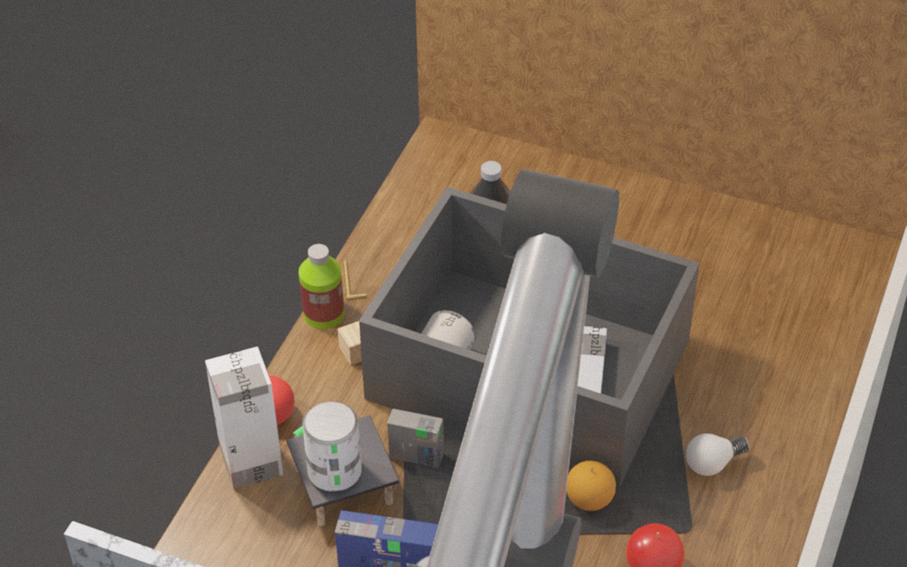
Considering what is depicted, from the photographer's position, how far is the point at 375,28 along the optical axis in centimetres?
422.4

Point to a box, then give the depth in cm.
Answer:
(244, 417), 236.8 cm

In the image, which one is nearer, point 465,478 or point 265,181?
point 465,478

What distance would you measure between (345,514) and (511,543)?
0.248 meters

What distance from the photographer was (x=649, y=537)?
2319 millimetres

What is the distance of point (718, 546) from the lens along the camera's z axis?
239.5cm

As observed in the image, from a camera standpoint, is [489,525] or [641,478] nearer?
[489,525]

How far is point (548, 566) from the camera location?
219.4 cm

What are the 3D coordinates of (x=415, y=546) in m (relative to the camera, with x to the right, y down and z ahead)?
(-0.050, 0.344, 2.291)

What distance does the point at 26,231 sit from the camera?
3755 millimetres

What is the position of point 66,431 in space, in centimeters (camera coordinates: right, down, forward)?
(-74.5, 28.6, 337.5)

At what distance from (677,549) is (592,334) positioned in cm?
41.3

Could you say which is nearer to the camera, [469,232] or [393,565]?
[393,565]

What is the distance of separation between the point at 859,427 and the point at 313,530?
0.762 meters

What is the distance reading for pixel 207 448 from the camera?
131.61 inches

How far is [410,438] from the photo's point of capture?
2.454 m

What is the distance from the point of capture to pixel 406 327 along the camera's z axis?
2617 millimetres

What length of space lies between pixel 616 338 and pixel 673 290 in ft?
0.437
